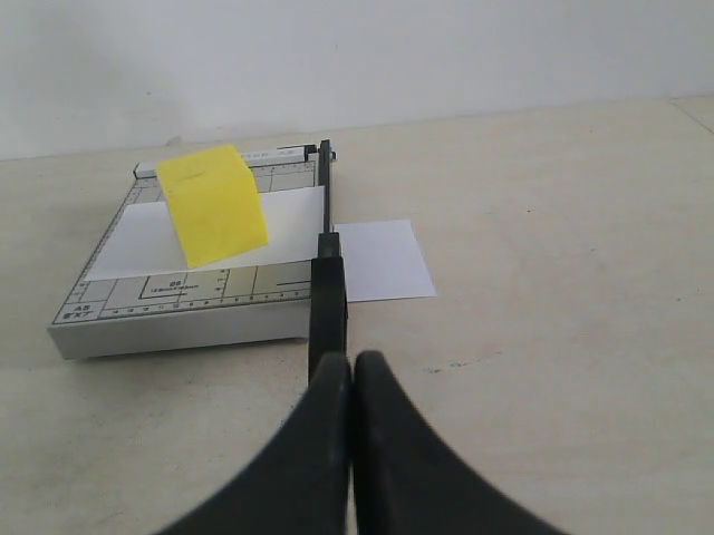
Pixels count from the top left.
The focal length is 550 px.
foreground pick, the spot at (58, 103) vs the spot at (132, 367) - the spot at (132, 367)
depth to the spot at (684, 220) - 45.2 centimeters
Distance (the spot at (132, 367), the spot at (420, 52)) - 44.5 centimeters
